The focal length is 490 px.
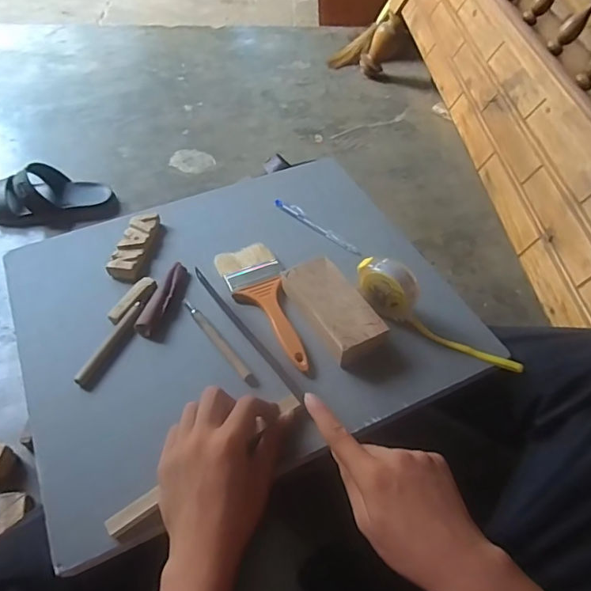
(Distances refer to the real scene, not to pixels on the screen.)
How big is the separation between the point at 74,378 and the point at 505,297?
29.34 inches

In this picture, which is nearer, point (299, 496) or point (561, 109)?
point (299, 496)

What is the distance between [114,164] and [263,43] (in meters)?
0.758

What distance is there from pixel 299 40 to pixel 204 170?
783 mm

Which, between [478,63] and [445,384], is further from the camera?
[478,63]

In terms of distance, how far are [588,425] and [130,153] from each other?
3.556 feet

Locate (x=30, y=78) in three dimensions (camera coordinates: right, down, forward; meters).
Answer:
(-0.748, -0.611, 1.430)

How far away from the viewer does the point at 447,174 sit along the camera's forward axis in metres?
1.155

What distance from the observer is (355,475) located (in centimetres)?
38.3

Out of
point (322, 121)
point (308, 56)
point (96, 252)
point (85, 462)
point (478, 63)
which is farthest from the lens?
point (308, 56)

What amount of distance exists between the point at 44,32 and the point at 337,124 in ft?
3.552

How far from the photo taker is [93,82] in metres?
1.408

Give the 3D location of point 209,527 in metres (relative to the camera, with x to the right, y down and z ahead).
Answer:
(-0.065, 0.176, 0.369)

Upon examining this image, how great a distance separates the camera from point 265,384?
1.635ft

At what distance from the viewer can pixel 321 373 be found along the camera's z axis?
19.85 inches

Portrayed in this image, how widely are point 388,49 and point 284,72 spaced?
1.000 ft

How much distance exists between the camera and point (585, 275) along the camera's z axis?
0.601 metres

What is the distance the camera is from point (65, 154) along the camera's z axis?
1174 millimetres

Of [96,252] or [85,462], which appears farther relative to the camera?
[96,252]

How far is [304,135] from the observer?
123.6 cm

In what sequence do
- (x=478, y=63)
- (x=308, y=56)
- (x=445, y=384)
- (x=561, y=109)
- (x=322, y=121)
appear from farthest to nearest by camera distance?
(x=308, y=56) > (x=322, y=121) > (x=478, y=63) > (x=561, y=109) > (x=445, y=384)

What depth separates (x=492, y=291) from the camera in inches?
36.37

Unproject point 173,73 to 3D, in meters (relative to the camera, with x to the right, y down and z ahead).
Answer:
(-0.350, -0.637, 1.447)
